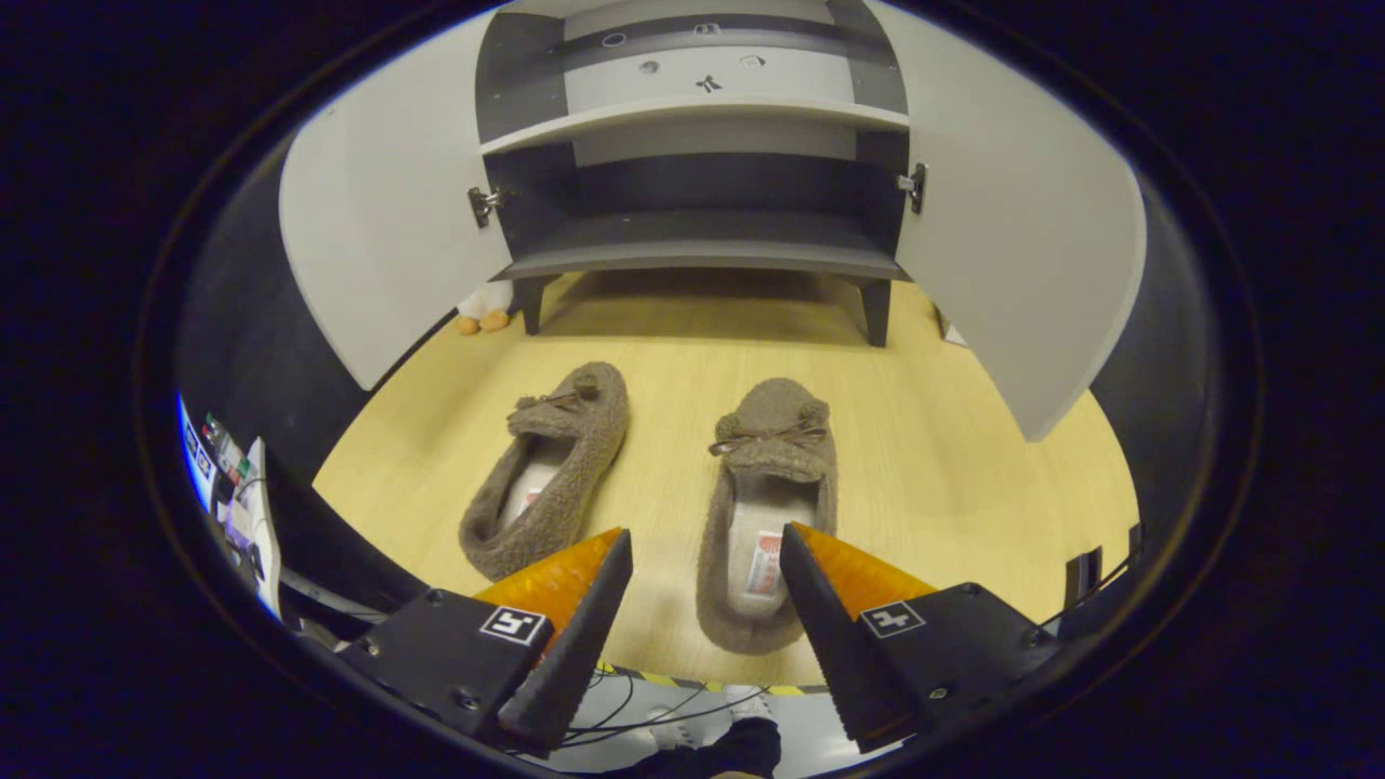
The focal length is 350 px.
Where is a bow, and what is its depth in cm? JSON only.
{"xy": [801, 434], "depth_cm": 21.0}
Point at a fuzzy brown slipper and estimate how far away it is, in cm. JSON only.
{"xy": [795, 501], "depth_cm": 21.2}
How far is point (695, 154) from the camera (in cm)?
45.4
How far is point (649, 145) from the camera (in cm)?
44.9
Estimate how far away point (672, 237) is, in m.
0.367
